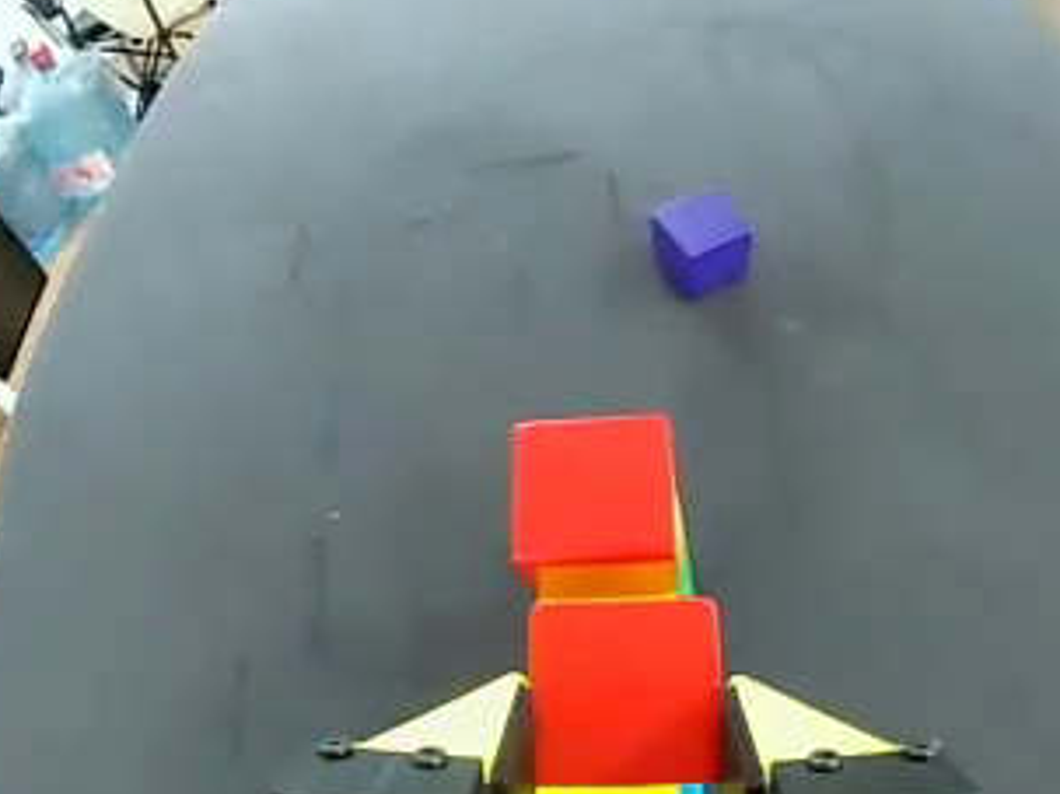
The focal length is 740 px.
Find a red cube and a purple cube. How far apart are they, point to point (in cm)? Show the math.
Red cube: at (627, 673), depth ~ 10.9 cm
Purple cube: at (704, 243), depth ~ 29.2 cm
Gap in the image plane ~ 11.3 cm
Depth gap = 29.2 - 10.9 = 18.3 cm
Distance = sqrt(gap in the image plane**2 + depth gap**2) = sqrt(11.3**2 + 18.3**2) = 21.5 cm
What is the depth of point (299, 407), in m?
0.301
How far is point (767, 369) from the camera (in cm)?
29.5
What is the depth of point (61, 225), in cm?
153.6
